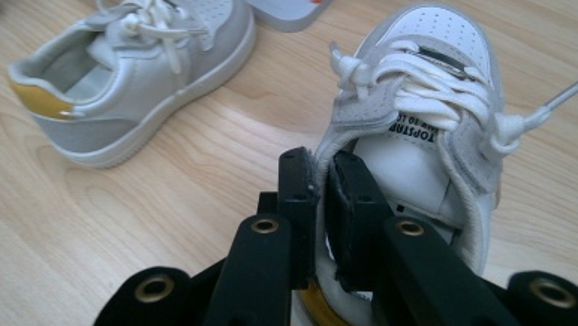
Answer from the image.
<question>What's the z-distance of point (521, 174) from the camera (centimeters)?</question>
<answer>That's 21.0 centimeters.</answer>
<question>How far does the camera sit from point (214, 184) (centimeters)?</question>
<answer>Roughly 21.2 centimeters.</answer>
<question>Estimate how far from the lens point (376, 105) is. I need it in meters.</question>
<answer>The camera is 0.092 meters from point (376, 105).</answer>
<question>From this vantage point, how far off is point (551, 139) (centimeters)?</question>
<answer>Point (551, 139) sits about 21.9 centimeters away.</answer>
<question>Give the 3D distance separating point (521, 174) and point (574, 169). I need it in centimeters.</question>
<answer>3.5 centimeters or so.</answer>
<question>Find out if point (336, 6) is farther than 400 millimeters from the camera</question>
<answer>no</answer>
